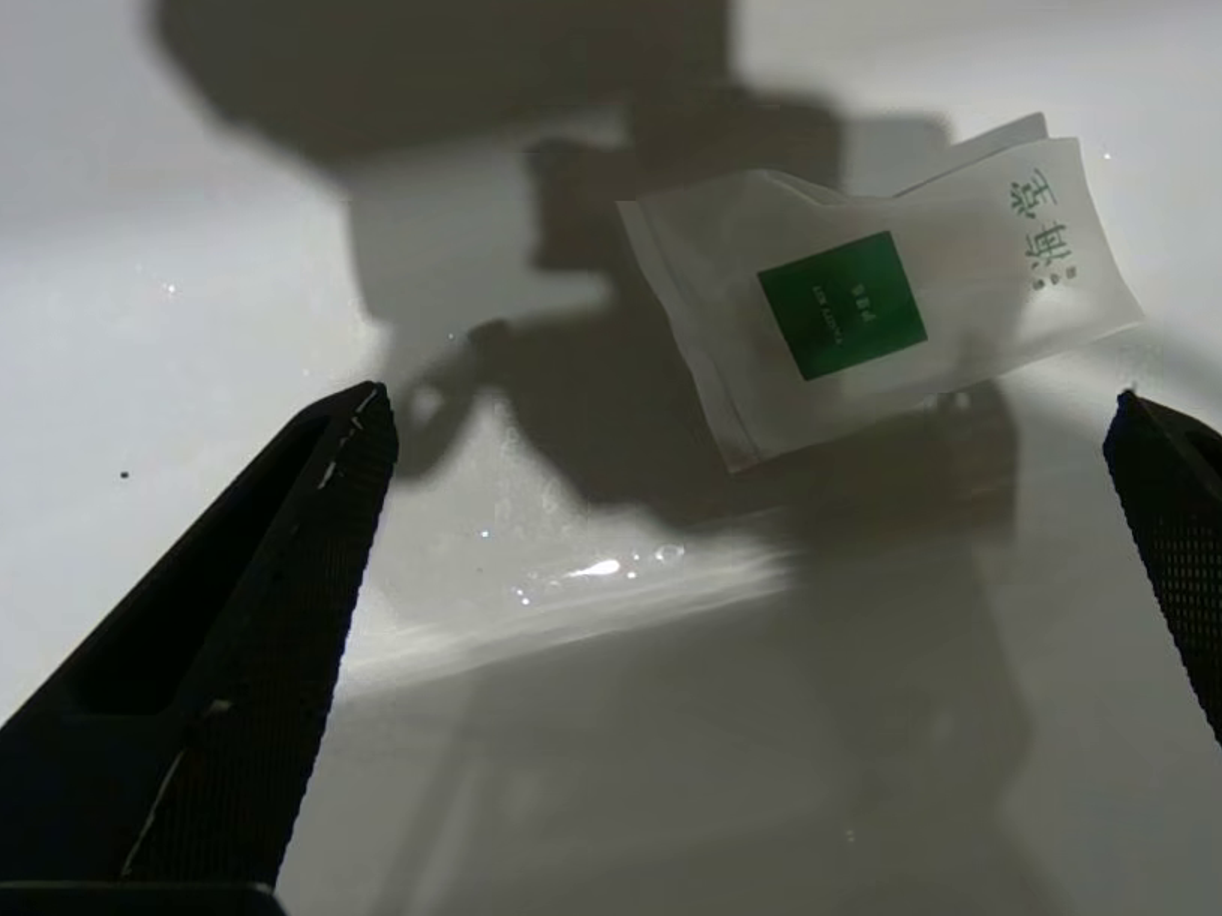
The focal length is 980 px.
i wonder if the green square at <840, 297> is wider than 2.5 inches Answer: Nope
